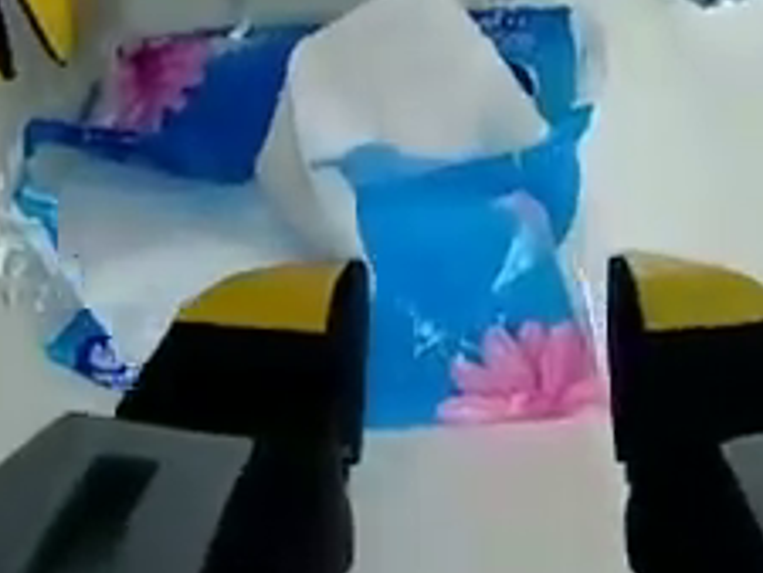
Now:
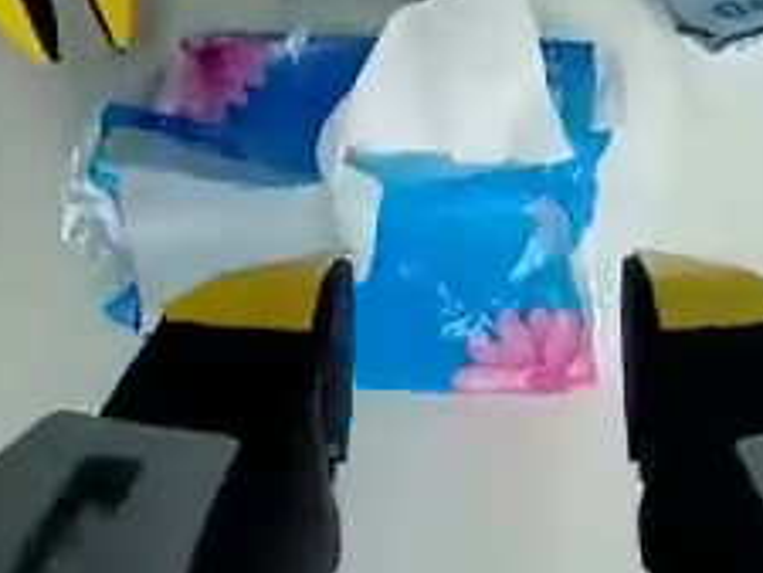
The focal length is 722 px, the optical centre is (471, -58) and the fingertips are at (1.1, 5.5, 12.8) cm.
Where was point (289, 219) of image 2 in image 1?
[251, 232]
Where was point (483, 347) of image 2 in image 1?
[469, 373]
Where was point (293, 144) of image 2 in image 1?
[238, 150]
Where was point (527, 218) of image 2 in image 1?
[505, 216]
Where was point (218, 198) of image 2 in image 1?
[166, 215]
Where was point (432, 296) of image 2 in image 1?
[406, 321]
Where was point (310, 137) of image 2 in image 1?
[256, 141]
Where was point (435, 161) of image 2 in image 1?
[397, 159]
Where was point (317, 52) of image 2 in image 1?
[257, 46]
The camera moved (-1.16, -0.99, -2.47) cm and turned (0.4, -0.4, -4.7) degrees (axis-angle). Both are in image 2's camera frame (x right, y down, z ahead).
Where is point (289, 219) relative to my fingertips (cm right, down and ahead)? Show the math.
Match in image 1: (251, 232)
Lens distortion: too large to triangulate
Estimated depth ≈ 15.7 cm
Right of the camera ≈ -4.3 cm
Down from the camera ≈ 6.5 cm
From the fingertips = (right, down, depth) - fingertips = (-4.3, 6.5, 15.7) - (1.1, 5.5, 12.8) = (-5.4, 1.0, 2.9) cm
Between the fingers? no
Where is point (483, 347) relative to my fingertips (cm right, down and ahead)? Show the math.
Match in image 1: (469, 373)
Lens distortion: too large to triangulate
Estimated depth ≈ 16.3 cm
Right of the camera ≈ 0.3 cm
Down from the camera ≈ 10.3 cm
From the fingertips = (right, down, depth) - fingertips = (0.3, 10.3, 16.3) - (1.1, 5.5, 12.8) = (-0.8, 4.8, 3.5) cm
Between the fingers? no
